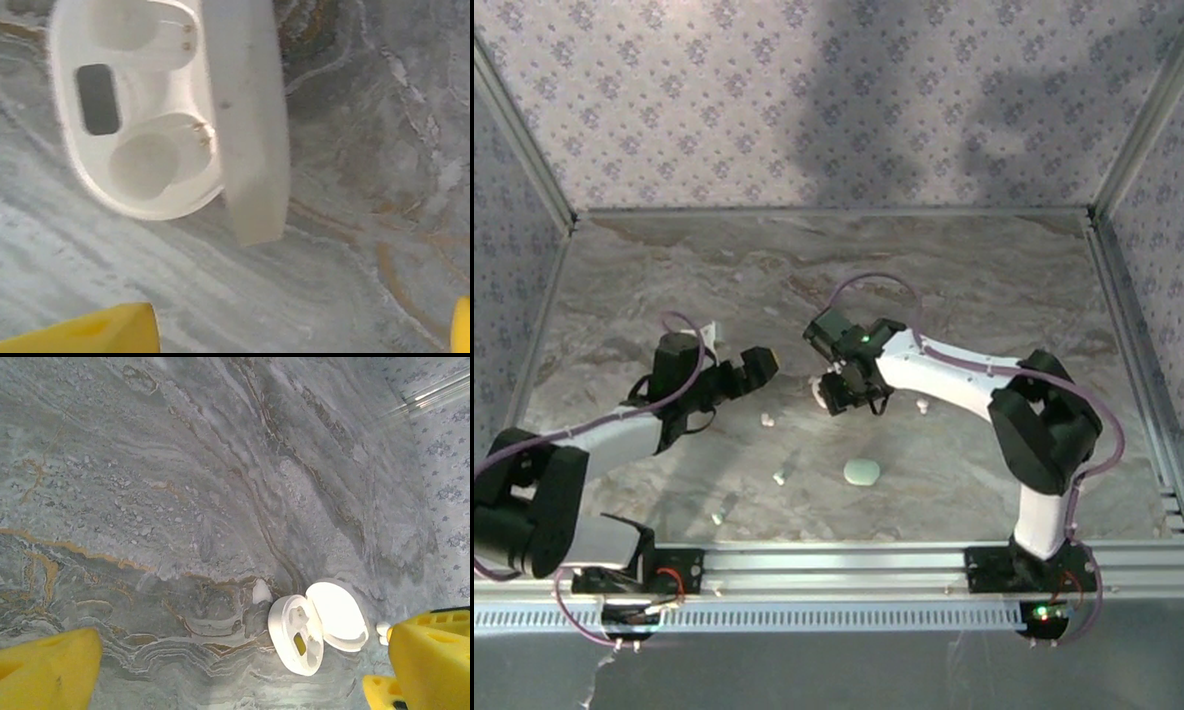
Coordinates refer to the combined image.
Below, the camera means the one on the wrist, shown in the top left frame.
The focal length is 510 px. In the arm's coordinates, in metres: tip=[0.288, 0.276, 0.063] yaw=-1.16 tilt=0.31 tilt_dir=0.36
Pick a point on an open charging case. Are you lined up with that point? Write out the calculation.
Open charging case: at (142, 99)
Where the gripper would land: (301, 239)
Error right in the picture: about -0.036 m
Error up in the picture: about 0.041 m
Picture right, in the arm's axes = (cos(yaw), sin(yaw)) = (cos(-1.16), sin(-1.16)) = (0.399, -0.917)
Picture up, in the arm's axes = (-sin(yaw), cos(yaw)) = (0.917, 0.399)
Move = error right * picture right + error up * picture up = -0.036 * (0.399, -0.917) + 0.041 * (0.917, 0.399) = (0.023, 0.049) m
Target = tip + move = (0.288, 0.276) + (0.023, 0.049) = (0.311, 0.325) m
Distance to move = sqrt(0.023^2 + 0.049^2) = 0.054 m
Lined up (within 0.02 m)? 0.054 >= 0.02, so no
